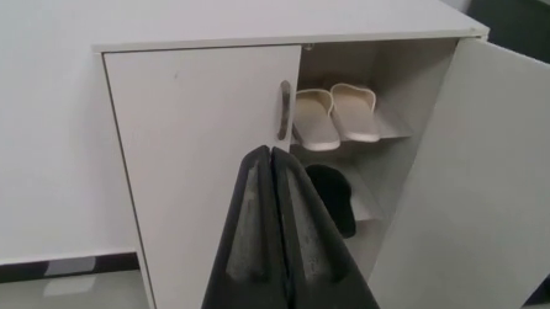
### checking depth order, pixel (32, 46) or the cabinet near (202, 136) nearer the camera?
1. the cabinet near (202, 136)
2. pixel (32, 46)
1

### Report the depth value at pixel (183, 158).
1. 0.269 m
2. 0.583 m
2

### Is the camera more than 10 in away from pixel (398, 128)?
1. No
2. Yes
2

